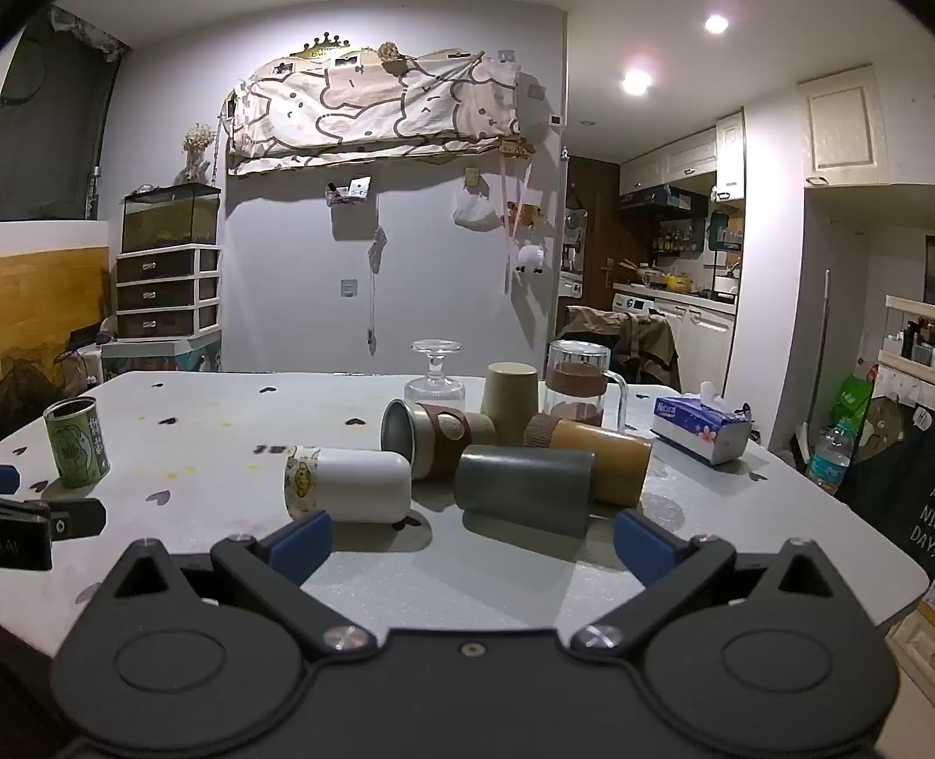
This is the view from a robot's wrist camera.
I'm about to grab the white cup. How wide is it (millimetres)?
About 59 mm
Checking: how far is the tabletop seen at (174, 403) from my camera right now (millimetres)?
About 583 mm
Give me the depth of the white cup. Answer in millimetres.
About 325 mm
